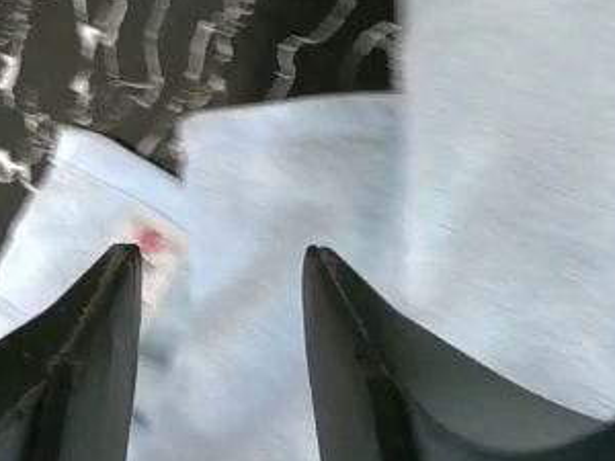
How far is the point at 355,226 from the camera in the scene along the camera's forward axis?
278mm

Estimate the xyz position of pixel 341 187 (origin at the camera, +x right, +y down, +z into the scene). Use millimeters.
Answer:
(11, -15, 280)

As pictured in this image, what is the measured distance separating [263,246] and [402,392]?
0.679 ft

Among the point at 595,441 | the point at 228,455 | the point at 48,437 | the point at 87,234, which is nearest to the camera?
the point at 595,441

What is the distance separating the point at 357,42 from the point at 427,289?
93 mm

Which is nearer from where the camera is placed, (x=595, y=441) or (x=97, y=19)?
(x=595, y=441)

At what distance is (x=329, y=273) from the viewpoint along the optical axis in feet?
0.430

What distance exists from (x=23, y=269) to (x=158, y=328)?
0.221 feet

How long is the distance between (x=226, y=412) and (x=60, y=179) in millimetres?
116

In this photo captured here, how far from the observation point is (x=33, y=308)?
1.057ft

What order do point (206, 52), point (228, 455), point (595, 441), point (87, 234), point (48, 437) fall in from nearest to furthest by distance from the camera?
point (595, 441), point (48, 437), point (228, 455), point (206, 52), point (87, 234)

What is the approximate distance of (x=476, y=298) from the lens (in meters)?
0.229

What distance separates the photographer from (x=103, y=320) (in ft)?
0.360

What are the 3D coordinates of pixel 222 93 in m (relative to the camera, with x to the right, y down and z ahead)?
(-0.032, -0.051, 0.293)

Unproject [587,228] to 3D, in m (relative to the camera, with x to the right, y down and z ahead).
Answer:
(0.074, -0.001, 0.224)

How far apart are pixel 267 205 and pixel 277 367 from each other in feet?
0.186

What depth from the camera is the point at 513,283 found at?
22.7 centimetres

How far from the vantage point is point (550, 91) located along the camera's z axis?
22.5 cm

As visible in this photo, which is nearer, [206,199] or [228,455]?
[228,455]

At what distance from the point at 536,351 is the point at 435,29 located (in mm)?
94

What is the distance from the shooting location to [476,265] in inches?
9.09

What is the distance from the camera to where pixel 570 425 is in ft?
0.242

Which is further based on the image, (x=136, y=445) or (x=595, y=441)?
(x=136, y=445)
